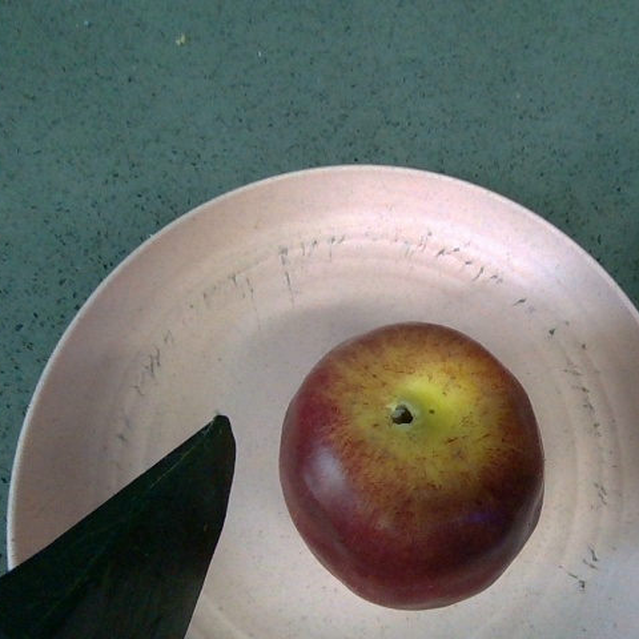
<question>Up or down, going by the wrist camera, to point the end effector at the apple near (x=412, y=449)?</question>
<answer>Go down.</answer>
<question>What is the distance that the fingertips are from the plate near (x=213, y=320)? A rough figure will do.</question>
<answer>Around 14 centimeters to the plate near (x=213, y=320).</answer>
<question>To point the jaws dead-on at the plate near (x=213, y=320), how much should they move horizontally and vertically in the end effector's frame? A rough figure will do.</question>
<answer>Move 8 centimeters to the left and 4 centimeters down.</answer>
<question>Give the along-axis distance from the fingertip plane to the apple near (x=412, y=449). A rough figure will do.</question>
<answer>2 centimeters.</answer>
